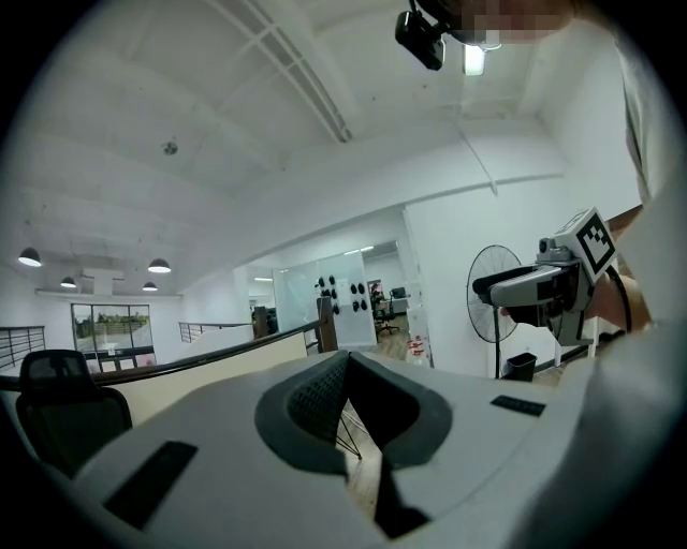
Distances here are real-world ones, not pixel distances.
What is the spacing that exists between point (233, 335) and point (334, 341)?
5.436 feet

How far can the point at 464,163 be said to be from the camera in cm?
140.3

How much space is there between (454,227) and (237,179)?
363.8 centimetres

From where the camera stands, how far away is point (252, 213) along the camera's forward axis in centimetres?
266.5

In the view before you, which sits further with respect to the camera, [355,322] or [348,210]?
[355,322]

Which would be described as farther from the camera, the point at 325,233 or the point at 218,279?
the point at 218,279

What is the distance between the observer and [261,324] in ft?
8.717

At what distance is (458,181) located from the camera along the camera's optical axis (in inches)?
56.35

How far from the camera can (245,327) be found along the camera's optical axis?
8.052 feet

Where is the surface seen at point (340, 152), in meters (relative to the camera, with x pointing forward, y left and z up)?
(2.032, 0.075, 1.742)

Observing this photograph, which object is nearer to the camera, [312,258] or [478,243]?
[478,243]

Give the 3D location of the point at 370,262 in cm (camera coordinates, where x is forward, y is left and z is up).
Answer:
(613.1, -95.4, 40.1)

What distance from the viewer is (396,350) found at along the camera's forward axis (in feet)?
10.106

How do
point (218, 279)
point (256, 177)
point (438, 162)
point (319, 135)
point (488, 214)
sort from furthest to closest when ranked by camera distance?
point (218, 279)
point (256, 177)
point (319, 135)
point (438, 162)
point (488, 214)

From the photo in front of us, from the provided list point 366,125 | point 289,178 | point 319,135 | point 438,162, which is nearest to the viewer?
point 438,162

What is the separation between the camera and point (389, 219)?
3.698 m

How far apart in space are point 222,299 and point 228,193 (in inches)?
98.91

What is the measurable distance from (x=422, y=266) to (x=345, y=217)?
107.7 cm

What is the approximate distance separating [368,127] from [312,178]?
110.2cm

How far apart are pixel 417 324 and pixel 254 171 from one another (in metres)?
4.003

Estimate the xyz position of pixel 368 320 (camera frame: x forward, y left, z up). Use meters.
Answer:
(3.798, -0.550, -1.151)

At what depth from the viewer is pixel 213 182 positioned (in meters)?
2.351

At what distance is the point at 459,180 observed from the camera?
142.5 cm
